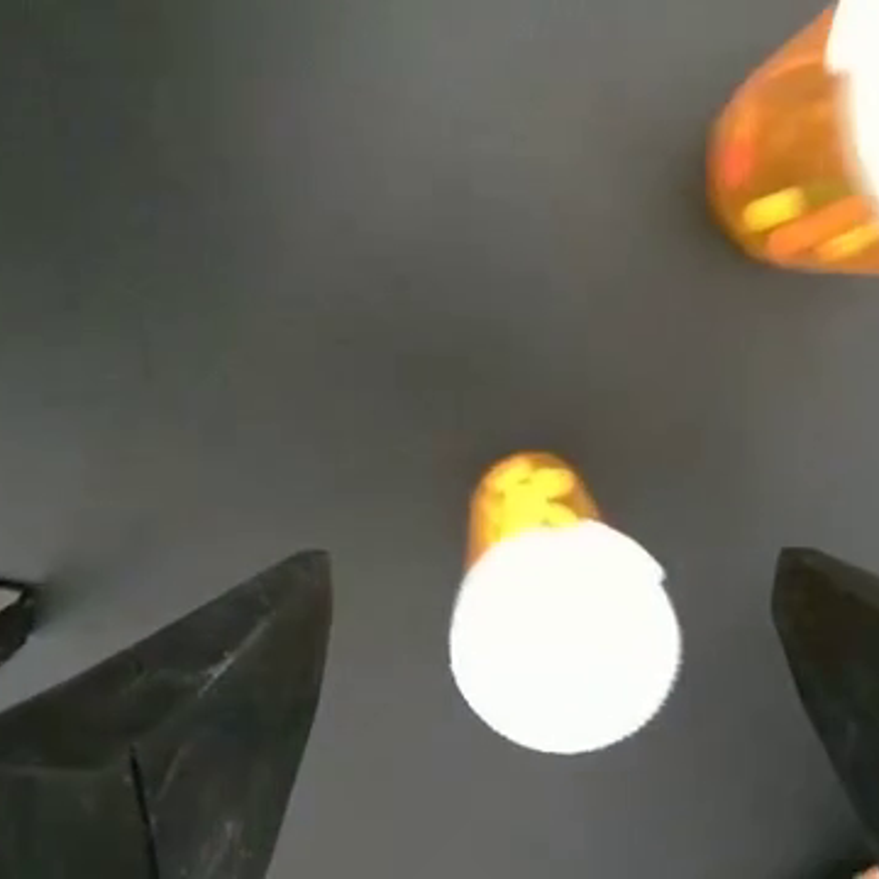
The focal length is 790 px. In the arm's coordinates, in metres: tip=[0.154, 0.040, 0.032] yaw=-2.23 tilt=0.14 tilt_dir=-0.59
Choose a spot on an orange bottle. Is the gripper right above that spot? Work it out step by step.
Orange bottle: at (557, 599)
Spot straight below the gripper: (551, 576)
Error right in the image ≈ -0.001 m
Error up in the image ≈ 0.004 m
Image right, in the arm's axes = (cos(yaw), sin(yaw)) = (cos(-2.23), sin(-2.23)) = (-0.612, -0.790)
Image up, in the arm's axes = (-sin(yaw), cos(yaw)) = (0.790, -0.612)
Move = error right · image right + error up · image up = -0.001 · (-0.612, -0.790) + 0.004 · (0.790, -0.612) = (0.004, -0.002) m
Goal = tip + move = (0.154, 0.040) + (0.004, -0.002) = (0.158, 0.038) m
Length of the move = √(0.004² + (-0.002)²) = 0.004 m
Lined up (within 0.02 m)? 0.004 < 0.02, so yes
